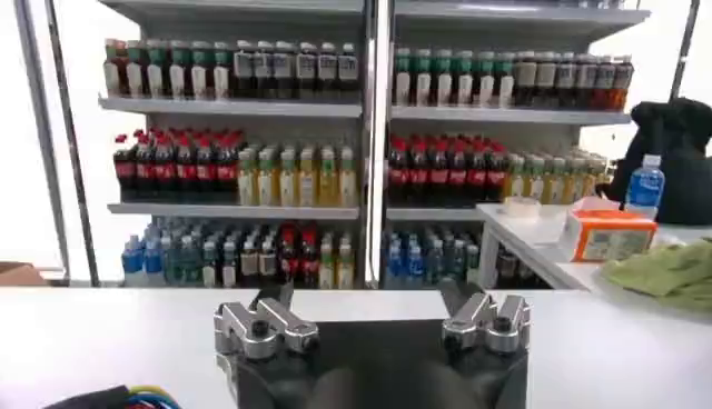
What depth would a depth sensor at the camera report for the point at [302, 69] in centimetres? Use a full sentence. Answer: The distance between the camera and the point at [302, 69] comes out to 125 cm.
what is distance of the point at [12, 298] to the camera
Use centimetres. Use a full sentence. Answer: Looking through the camera, the point at [12, 298] is about 53 cm away.
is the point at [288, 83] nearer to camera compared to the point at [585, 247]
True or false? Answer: False
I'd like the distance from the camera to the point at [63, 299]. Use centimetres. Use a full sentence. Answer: The depth of the point at [63, 299] is 53 cm.
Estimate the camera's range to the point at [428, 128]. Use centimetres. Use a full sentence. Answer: Seen from the camera, the point at [428, 128] lies at a depth of 157 cm.
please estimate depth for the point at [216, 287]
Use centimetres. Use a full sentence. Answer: In this image, the depth of the point at [216, 287] is roughly 137 cm.
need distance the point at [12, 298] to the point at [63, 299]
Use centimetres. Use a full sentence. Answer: The point at [12, 298] and the point at [63, 299] are 7 cm apart.
